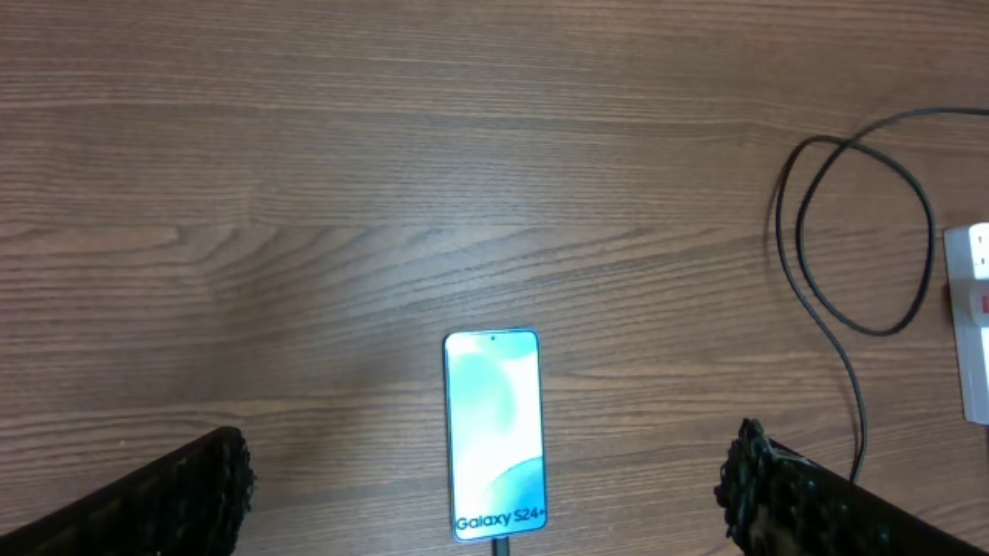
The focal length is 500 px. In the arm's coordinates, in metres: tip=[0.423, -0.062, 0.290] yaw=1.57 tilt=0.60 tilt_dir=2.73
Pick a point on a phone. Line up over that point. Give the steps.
Phone: pixel (499, 507)
Going straight down, the gripper lands at: (390, 356)
Gap right in the picture ≈ 0.085 m
Gap up in the picture ≈ -0.116 m
Picture right, in the arm's axes = (cos(yaw), sin(yaw)) = (cos(1.57), sin(1.57)) = (0.001, 1.000)
Picture up, in the arm's axes = (-sin(yaw), cos(yaw)) = (-1.000, 0.001)
Move = gap right · picture right + gap up · picture up = 0.085 · (0.001, 1.000) + (-0.116) · (-1.000, 0.001) = (0.116, 0.085) m
Goal = tip + move = (0.423, -0.062) + (0.116, 0.085) = (0.539, 0.023) m
Distance to move = √(0.116² + 0.085²) = 0.144 m
Lined up before moving (within 0.02 m)? 0.144 ≥ 0.02, so no
